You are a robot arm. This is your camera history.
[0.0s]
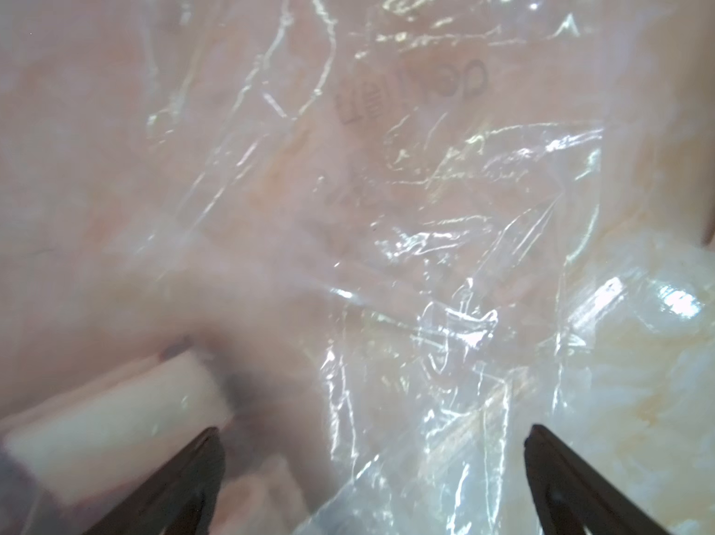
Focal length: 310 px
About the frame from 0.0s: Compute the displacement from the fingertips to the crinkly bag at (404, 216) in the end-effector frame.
right 1.5 centimeters, up 4.8 centimeters, forward 6.8 centimeters
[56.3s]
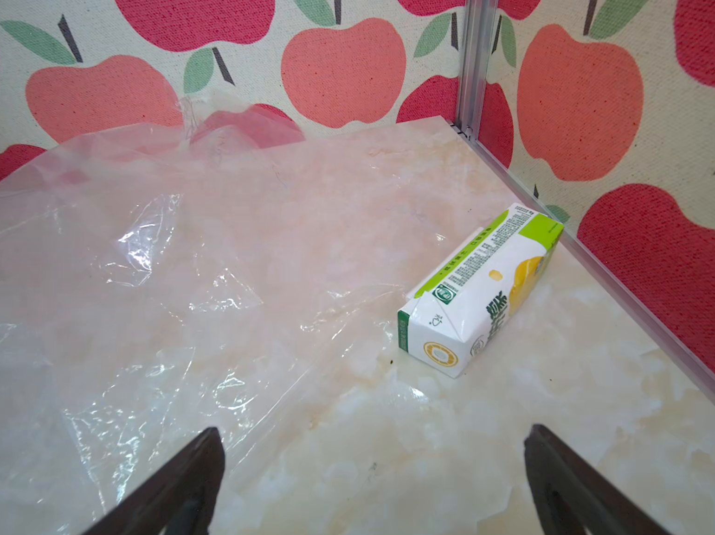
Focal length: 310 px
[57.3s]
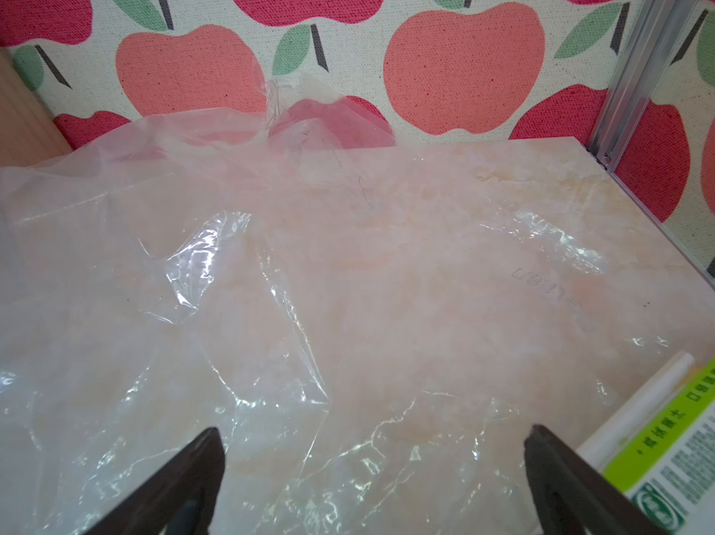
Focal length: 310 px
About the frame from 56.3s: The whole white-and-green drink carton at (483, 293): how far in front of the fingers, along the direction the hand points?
11.3 centimeters
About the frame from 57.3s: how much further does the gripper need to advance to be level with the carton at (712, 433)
2.3 centimeters
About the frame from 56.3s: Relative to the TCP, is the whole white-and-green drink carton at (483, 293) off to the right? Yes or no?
yes
